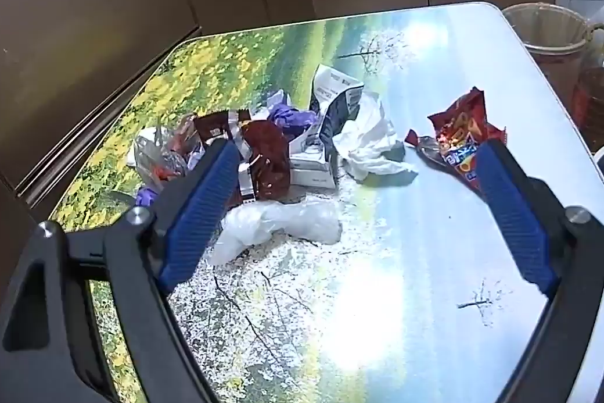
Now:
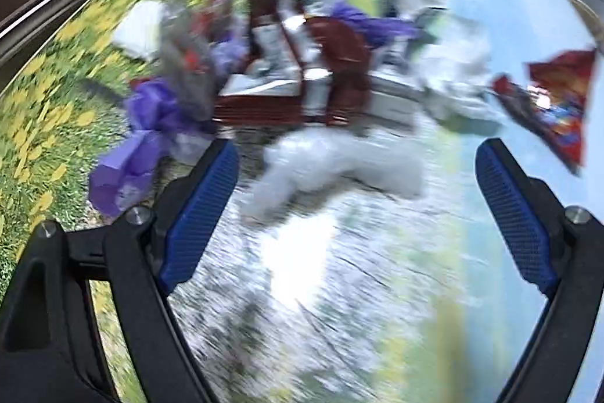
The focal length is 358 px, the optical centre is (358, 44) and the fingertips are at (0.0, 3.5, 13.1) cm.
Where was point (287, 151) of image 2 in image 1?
[230, 220]
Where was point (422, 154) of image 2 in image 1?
[340, 210]
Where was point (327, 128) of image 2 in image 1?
[258, 201]
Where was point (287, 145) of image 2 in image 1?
[230, 216]
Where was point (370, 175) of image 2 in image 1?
[296, 230]
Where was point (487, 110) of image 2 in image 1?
[394, 165]
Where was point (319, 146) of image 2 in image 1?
[253, 214]
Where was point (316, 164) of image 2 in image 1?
[252, 226]
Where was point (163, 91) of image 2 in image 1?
[152, 192]
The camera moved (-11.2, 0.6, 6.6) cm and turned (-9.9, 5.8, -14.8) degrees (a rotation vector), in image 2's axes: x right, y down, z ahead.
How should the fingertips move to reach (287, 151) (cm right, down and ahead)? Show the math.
Same point in image 1: (230, 220)
Lens distortion: too large to triangulate
Estimated depth ≈ 17.8 cm
Right of the camera ≈ -3.7 cm
Down from the camera ≈ 5.6 cm
From the fingertips = (right, down, depth) - fingertips = (-3.7, 5.6, 17.8) - (0.0, 3.5, 13.1) = (-3.7, 2.1, 4.7) cm
Between the fingers? no
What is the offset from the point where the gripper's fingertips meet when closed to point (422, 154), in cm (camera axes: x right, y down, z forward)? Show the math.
Same point in image 1: (340, 210)
Lens distortion: large, but it mostly cancels out here
Without the rotation = (340, 210) rotated by (9.9, -5.8, 14.8) degrees = (273, 128)
Shift in x = 273 - 422 = -149 px
Pixels from centre = 273 - 358 = -85 px
Depth = (focal length × move right - pixels from centre × move ahead) / shift = (358 × (-11.2) - (-85) × 6.6) / (-149) = (-4009.6 - (-561)) / (-149) = -3448.6 / (-149) = 23.1 cm
Right of the camera ≈ 4.4 cm
Down from the camera ≈ 7.5 cm
From the fingertips = (right, down, depth) - fingertips = (4.4, 7.5, 23.1) - (0.0, 3.5, 13.1) = (4.4, 4.0, 10.0) cm
Between the fingers? no
